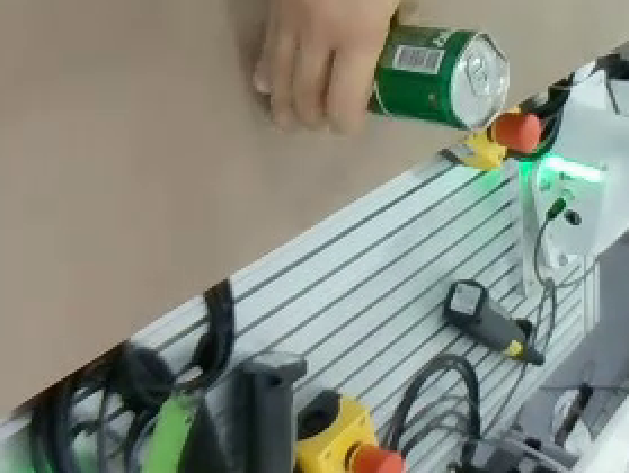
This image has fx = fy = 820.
closer one (the surface at <348, 131>, the surface at <488, 185>)	surface at <348, 131>
the surface at <280, 154> vs the surface at <553, 102> farther	surface at <553, 102>
the surface at <458, 16> camera distance (centimeters)	60
measured distance the surface at <553, 102> to the surface at <348, 131> (centimeters)	56
the surface at <93, 386> z distance from camera (centimeters)	56
the surface at <73, 467> depth from viewpoint (centimeters)	53
